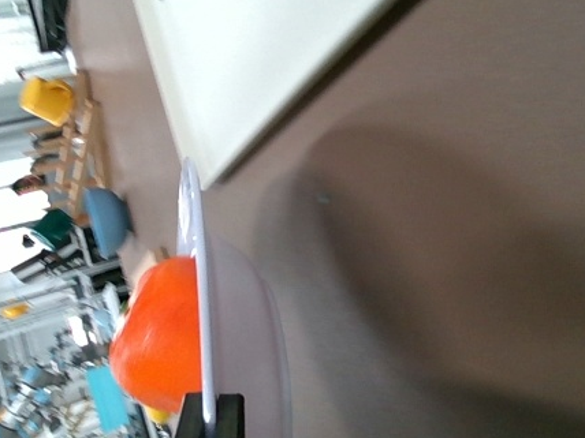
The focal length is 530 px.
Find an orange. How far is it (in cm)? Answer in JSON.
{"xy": [155, 355], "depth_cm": 20.6}
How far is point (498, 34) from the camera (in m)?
0.146
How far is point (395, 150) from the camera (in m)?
0.199
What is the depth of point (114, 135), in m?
0.857
